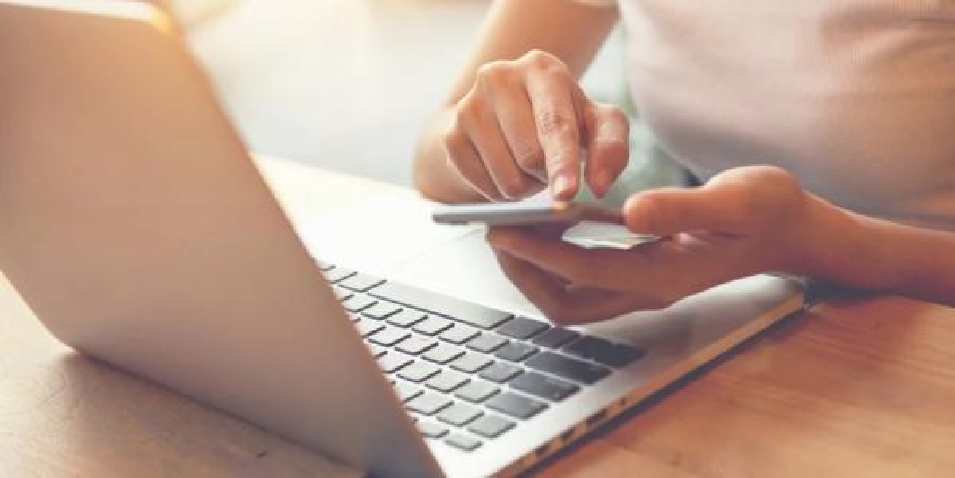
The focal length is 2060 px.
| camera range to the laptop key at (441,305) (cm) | 132 |
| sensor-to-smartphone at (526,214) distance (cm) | 115 |
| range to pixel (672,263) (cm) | 125 |
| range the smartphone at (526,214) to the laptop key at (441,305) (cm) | 18 |
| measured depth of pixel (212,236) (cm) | 108 |
